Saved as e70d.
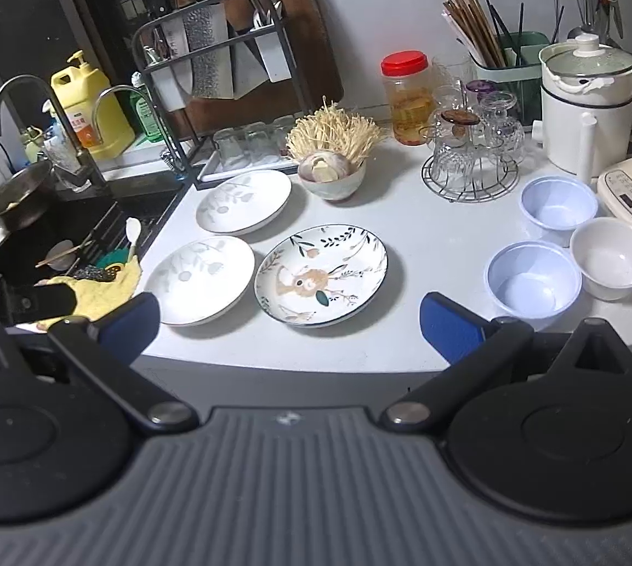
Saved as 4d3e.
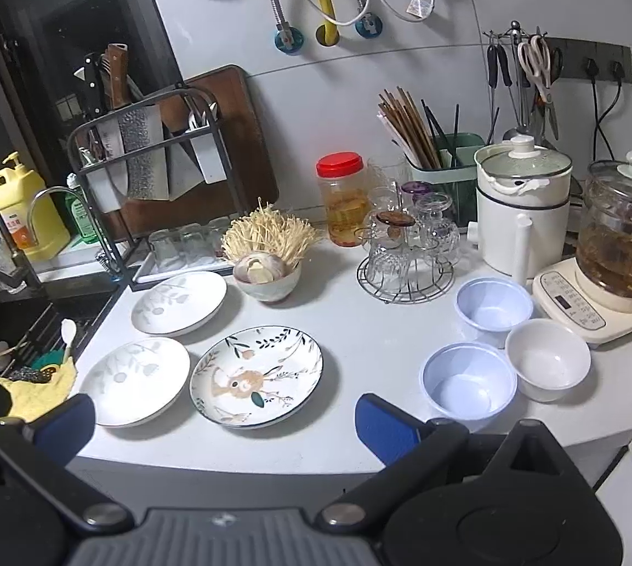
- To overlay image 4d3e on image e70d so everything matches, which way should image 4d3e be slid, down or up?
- up
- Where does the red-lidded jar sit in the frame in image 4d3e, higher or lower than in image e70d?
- lower
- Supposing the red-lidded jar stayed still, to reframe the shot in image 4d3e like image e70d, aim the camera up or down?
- down
